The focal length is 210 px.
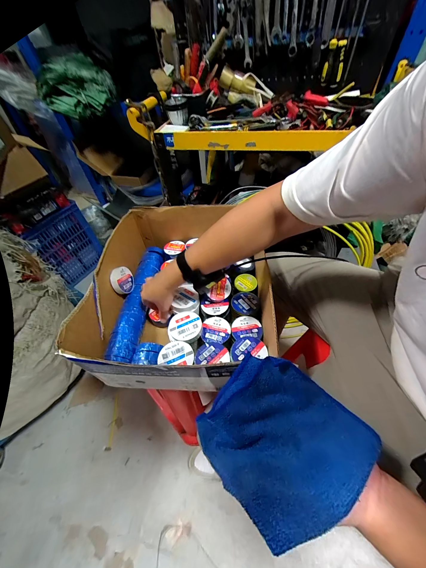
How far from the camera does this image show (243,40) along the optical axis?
2.172 feet

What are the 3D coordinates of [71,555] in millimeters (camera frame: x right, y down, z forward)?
(-395, 758, 599)

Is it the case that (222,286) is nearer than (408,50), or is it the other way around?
(222,286)

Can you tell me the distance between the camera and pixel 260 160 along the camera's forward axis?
1192mm

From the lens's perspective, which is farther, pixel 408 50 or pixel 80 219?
pixel 80 219

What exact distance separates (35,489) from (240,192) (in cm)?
118.8

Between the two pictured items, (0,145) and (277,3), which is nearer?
(277,3)

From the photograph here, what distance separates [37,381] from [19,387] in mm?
42

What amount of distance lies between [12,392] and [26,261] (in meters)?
0.374

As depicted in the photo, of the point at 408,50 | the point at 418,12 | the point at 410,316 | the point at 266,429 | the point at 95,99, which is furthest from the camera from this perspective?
the point at 95,99

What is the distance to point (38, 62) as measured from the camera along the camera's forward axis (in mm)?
908

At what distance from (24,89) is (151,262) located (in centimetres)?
125.0

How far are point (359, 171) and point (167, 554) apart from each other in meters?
0.992

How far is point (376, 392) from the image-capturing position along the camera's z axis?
1.041 feet

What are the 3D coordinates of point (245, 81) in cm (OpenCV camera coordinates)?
(10.7, -66.1, 70.1)

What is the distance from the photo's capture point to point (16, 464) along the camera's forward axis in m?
0.709

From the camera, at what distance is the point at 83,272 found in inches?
49.29

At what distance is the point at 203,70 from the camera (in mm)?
642

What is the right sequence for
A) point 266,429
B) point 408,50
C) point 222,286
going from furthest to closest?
point 408,50 → point 222,286 → point 266,429

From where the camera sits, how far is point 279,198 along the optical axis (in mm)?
299

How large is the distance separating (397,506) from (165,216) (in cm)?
64.6

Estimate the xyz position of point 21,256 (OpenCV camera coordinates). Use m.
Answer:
(-0.550, -0.079, 0.618)

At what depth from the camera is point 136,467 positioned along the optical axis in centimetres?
73.1
